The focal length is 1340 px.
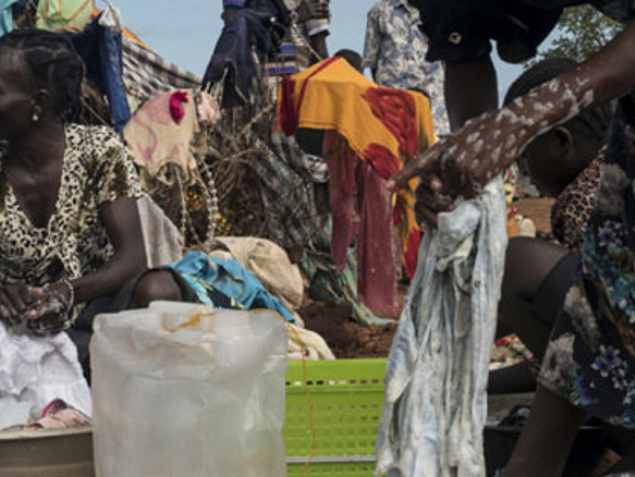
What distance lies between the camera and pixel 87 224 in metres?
3.89

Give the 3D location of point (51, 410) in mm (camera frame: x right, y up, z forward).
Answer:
(-649, -419, 3225)

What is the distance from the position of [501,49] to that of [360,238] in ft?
12.8

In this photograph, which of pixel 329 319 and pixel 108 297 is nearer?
pixel 108 297

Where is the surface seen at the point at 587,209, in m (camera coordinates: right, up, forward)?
(0.67, 0.07, 3.39)

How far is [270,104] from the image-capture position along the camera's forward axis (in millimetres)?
6923

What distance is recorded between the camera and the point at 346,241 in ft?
20.8

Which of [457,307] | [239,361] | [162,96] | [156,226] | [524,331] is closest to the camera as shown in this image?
[457,307]

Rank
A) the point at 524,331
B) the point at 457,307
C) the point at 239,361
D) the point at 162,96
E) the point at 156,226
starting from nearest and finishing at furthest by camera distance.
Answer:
the point at 457,307 < the point at 239,361 < the point at 524,331 < the point at 156,226 < the point at 162,96

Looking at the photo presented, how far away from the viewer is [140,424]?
2679mm

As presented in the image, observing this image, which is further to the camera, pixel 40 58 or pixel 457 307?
pixel 40 58

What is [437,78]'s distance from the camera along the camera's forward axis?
7.05m

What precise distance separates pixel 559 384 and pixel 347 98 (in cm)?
349

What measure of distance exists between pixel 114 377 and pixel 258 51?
4394 mm

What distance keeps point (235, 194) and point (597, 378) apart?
4495 mm

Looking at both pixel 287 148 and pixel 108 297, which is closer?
pixel 108 297

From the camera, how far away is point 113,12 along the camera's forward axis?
21.3ft

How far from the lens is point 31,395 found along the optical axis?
3.35 meters

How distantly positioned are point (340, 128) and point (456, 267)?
406 centimetres

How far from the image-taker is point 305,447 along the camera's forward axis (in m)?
3.21

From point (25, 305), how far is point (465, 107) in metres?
1.47

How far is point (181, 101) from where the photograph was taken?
6132 millimetres

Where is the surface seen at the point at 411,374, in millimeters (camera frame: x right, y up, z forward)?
(142, -206, 2044)
